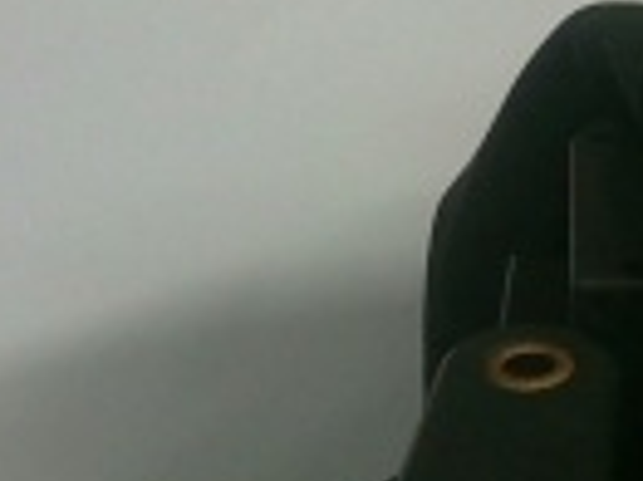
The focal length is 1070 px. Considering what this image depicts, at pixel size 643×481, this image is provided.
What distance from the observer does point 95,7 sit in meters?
0.30

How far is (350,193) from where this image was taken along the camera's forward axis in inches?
11.02

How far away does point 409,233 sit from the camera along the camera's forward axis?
275 millimetres

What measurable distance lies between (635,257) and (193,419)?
16.9 cm

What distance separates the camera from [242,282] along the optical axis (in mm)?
262

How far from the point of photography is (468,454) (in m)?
0.07

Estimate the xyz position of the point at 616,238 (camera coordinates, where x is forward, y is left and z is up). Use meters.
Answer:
(0.090, -0.025, 0.000)

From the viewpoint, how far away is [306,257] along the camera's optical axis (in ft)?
0.88

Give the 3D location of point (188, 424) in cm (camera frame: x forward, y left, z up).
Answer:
(24.3, 2.6, -3.9)

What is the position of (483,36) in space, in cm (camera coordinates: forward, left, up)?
(31.8, -4.9, 6.1)

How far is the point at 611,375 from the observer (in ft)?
0.23

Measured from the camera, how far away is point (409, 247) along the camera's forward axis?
0.27 meters

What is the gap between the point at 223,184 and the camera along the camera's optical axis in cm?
27.6
